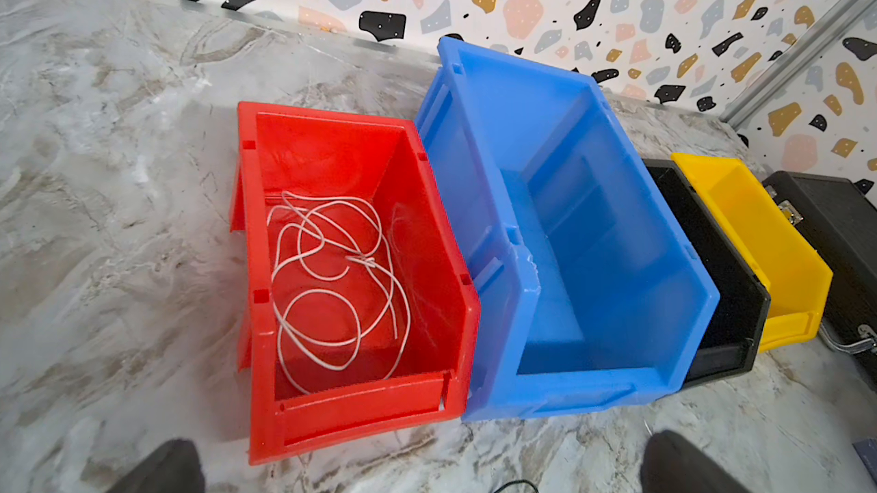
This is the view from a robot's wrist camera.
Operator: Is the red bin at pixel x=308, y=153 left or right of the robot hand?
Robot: left
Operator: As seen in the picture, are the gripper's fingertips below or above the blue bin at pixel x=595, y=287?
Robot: below
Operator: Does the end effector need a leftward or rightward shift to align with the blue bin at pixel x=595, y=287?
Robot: right
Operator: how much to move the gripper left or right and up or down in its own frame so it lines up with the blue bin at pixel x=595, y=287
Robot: right 139 millimeters, then down 138 millimeters
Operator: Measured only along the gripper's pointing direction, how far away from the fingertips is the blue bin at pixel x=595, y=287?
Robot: 234 millimeters
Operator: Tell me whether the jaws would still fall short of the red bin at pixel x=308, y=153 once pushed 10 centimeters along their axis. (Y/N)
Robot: Y
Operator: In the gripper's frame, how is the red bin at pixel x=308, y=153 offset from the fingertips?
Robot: left 77 millimeters, then down 29 millimeters, then forward 229 millimeters
